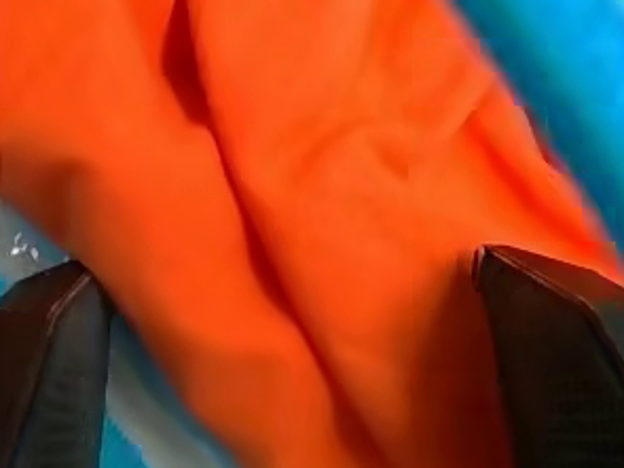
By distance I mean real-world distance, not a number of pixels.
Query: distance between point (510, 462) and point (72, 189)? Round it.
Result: Best guess: 2 inches.
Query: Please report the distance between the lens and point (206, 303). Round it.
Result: About 3 inches from the camera.
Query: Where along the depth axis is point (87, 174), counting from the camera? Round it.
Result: Maybe 3 inches.
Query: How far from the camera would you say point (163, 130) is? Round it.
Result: Somewhere near 4 inches.
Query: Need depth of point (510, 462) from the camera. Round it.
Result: Estimated at 4 inches.
